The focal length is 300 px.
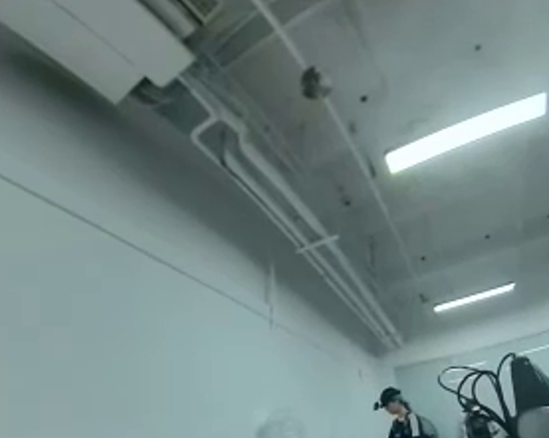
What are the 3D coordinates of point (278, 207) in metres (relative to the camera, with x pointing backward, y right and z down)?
(-2.295, 0.030, -0.089)

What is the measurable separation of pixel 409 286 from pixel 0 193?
5510mm

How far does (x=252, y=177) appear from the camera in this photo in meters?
2.086

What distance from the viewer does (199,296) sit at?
1.740 meters

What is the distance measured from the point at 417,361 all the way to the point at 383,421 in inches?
48.22

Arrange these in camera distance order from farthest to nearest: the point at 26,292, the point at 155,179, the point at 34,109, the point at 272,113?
the point at 272,113
the point at 155,179
the point at 34,109
the point at 26,292

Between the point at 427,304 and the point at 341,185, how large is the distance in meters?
2.190

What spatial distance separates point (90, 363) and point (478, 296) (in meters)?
5.054

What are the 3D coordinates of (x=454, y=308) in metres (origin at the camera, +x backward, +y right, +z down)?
(-4.852, 3.246, 1.375)

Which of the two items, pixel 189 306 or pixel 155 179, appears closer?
pixel 189 306

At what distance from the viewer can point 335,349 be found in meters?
3.322

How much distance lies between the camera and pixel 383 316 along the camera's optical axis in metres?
3.765

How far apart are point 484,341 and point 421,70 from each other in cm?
424.8

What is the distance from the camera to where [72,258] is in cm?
114.1

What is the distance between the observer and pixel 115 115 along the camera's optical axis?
6.175 ft

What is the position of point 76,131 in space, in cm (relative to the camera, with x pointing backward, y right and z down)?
(-152.8, -106.0, -55.1)

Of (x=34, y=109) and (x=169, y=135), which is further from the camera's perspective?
(x=169, y=135)

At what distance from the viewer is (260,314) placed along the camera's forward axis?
2.239m

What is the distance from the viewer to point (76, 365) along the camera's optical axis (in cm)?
90.3

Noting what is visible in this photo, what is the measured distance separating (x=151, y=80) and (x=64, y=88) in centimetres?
56.6

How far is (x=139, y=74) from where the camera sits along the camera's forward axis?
1557 mm

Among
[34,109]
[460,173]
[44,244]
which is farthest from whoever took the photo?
[460,173]

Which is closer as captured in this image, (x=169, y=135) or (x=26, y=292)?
(x=26, y=292)
